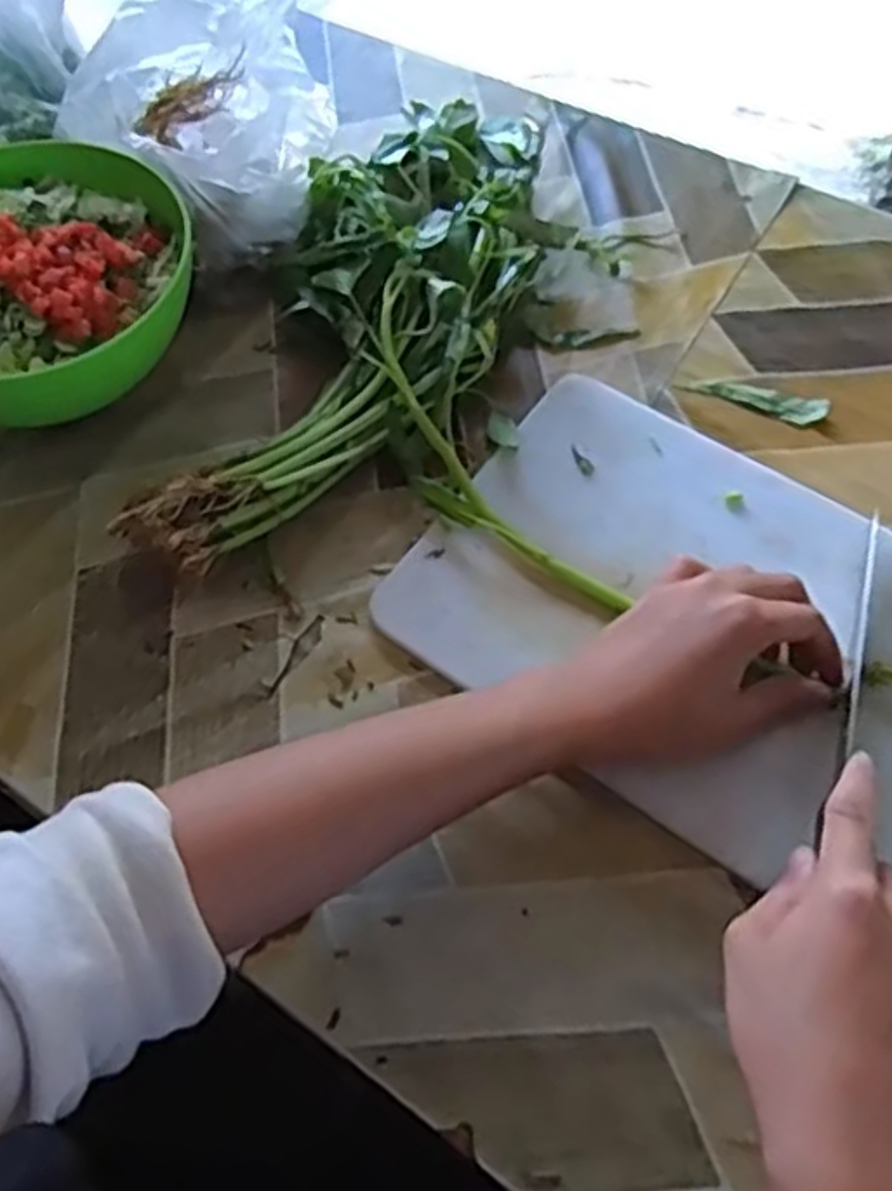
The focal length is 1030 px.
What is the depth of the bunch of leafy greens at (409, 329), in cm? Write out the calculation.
Opposite edges: (463, 101), (206, 566)
Actual size ≈ 30.6 cm
Apparent size = √((463 − 206)² + (566 − 101)²) = 531 px
Distance from the camera = focal length × actual size / apparent size = 1030 × 30.6 / 531 = 59.4 cm
